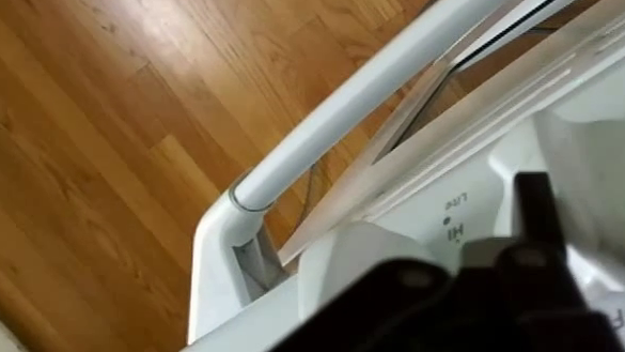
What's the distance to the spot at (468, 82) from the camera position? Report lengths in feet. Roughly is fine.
2

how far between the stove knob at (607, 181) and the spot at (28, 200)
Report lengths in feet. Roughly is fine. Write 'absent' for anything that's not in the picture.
5

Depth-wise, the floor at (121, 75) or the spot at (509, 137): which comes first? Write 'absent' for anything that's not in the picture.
spot at (509, 137)

